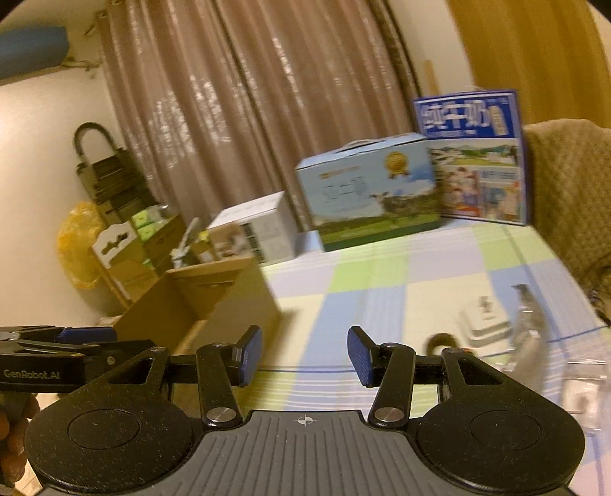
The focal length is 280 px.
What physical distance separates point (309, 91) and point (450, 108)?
1069 mm

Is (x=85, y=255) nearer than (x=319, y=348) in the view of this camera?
No

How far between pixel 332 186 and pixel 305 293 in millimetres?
227

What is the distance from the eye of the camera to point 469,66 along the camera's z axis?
45.4cm

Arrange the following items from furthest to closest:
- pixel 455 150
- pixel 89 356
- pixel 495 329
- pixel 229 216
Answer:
pixel 229 216
pixel 455 150
pixel 495 329
pixel 89 356

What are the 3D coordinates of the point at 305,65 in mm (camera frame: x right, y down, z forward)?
(5, -1043, 1233)

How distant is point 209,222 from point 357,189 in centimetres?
146.2

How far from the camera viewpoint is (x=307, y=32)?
1.123m

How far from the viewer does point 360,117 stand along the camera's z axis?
4.273ft

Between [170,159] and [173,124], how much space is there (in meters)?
0.246

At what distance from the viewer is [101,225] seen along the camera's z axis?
1.325 m

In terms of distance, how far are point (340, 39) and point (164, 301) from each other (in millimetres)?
1405

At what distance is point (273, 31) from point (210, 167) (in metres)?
0.918

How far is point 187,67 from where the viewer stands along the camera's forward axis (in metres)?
1.302

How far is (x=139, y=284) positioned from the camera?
1.195 m

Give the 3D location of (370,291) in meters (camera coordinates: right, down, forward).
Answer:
(0.114, 0.047, 0.488)

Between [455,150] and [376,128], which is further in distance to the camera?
[376,128]

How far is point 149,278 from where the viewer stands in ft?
3.835

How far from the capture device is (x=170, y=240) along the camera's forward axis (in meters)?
1.305

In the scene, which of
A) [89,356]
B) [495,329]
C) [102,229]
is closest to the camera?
[89,356]

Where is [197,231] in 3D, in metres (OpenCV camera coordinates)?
(-0.519, -0.161, 1.307)

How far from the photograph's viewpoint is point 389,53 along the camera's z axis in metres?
1.065

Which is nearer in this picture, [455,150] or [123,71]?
[455,150]
